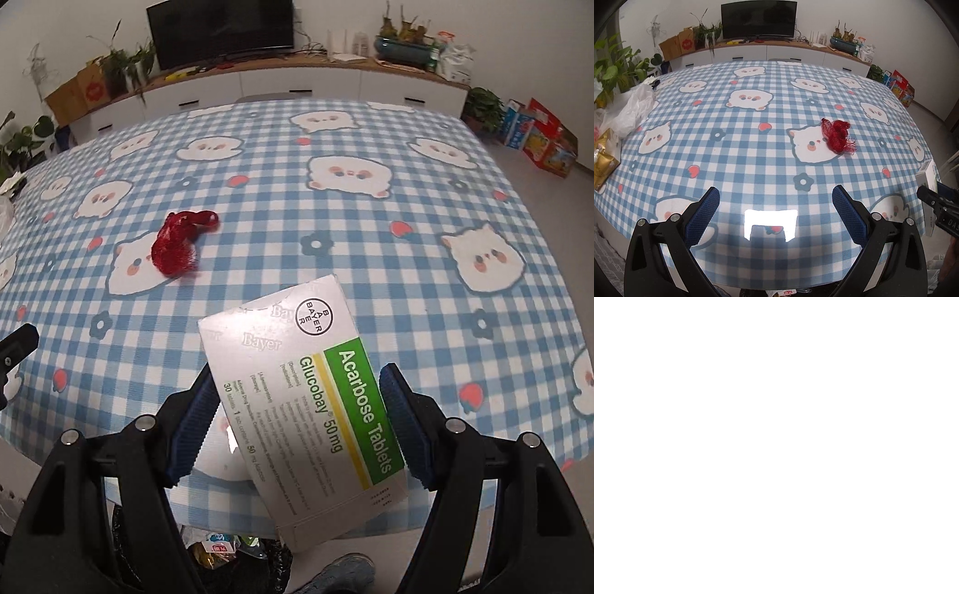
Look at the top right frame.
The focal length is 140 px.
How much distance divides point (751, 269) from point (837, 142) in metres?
0.227

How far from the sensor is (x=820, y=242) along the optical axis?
145 mm

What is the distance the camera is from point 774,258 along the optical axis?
133 millimetres

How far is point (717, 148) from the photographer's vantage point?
0.219 m

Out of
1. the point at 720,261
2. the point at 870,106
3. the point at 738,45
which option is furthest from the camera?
the point at 738,45

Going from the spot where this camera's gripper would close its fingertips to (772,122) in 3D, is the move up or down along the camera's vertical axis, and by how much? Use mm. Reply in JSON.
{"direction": "up", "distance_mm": 87}

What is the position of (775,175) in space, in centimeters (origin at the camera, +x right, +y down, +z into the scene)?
(0.0, 3.6, 19.9)

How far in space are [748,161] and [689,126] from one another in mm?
154

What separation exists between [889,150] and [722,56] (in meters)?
1.503

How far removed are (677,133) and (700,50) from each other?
1368 mm

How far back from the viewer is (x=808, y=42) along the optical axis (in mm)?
1122

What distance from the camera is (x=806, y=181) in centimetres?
19.6

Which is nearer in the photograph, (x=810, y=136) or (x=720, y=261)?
(x=720, y=261)

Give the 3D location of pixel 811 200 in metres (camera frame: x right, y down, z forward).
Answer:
(0.050, 0.069, 0.179)

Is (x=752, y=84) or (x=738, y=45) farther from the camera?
(x=738, y=45)

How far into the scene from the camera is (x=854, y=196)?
182mm

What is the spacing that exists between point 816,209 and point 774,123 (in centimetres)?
16.3

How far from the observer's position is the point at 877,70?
3.791ft

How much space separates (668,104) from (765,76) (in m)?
0.292

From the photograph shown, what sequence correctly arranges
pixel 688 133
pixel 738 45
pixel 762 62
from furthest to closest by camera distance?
pixel 738 45
pixel 762 62
pixel 688 133

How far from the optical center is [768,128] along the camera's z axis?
0.248 metres

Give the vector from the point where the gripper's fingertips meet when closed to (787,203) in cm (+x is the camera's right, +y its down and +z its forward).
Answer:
(1.6, 3.6, 4.6)

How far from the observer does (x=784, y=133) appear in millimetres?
244

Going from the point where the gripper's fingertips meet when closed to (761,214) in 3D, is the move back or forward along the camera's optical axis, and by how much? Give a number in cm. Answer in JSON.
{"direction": "forward", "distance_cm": 3.5}

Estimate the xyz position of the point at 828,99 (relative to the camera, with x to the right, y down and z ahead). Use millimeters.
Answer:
(132, -125, 317)

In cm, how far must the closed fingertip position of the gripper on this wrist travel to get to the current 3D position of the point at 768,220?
6.3

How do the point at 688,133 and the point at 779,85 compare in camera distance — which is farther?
the point at 779,85
